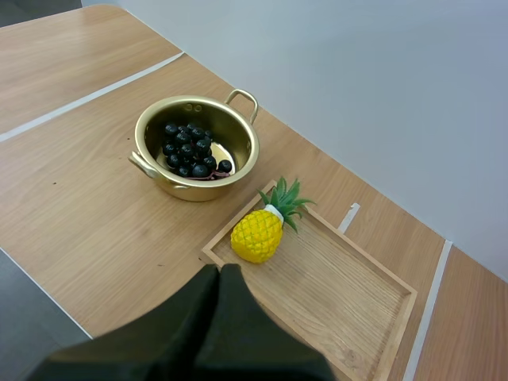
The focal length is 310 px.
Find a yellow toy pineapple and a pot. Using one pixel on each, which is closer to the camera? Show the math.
Yellow toy pineapple: at (256, 236), depth ≈ 36.3 cm
Pot: at (235, 143), depth ≈ 48.1 cm
Comparison: 36.3 < 48.1
Answer: yellow toy pineapple
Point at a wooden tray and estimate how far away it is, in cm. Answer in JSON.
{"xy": [321, 287], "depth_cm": 40.9}
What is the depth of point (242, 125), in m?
0.457
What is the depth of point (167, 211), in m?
0.422
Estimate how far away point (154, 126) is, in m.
0.432
